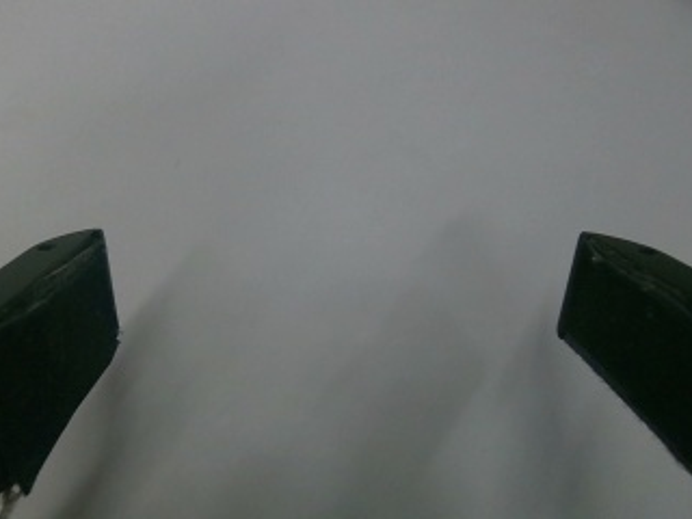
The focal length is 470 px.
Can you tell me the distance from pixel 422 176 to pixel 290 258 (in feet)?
0.150

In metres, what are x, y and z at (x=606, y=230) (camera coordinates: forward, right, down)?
(0.139, 0.073, -0.008)

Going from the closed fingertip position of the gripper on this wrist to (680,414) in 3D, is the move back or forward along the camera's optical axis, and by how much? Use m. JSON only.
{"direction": "back", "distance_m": 0.035}

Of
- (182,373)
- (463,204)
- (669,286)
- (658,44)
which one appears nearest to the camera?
(669,286)

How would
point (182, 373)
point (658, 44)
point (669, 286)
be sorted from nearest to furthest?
point (669, 286)
point (182, 373)
point (658, 44)

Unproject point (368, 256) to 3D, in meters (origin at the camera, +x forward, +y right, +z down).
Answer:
(0.125, 0.006, -0.001)

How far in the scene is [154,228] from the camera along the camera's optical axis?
0.118 metres

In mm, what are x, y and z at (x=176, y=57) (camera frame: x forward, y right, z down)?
(139, -52, -62)

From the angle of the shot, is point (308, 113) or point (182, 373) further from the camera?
point (308, 113)

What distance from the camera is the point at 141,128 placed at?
5.05 inches

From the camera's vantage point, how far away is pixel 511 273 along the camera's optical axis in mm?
129

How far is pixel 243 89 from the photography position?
13.8cm

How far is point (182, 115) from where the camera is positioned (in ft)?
0.432

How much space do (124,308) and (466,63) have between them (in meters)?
0.127

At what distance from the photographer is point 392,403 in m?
0.111

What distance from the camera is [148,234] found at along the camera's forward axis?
0.117 meters

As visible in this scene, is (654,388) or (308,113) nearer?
(654,388)

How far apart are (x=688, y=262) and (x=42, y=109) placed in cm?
18.0

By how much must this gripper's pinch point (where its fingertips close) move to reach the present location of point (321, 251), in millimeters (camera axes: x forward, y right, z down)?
(15, -2, 3)

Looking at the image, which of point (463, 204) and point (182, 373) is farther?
point (463, 204)

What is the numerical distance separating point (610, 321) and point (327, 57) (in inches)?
4.33

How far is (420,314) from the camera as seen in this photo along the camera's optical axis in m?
0.121

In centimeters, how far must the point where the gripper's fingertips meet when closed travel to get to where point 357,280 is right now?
1.8

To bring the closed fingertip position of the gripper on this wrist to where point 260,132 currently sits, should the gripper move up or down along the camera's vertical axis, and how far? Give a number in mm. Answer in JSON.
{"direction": "up", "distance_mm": 32}

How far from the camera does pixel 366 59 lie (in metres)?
0.149

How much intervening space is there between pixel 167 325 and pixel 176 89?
0.233 feet

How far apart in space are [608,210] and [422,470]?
0.092 m
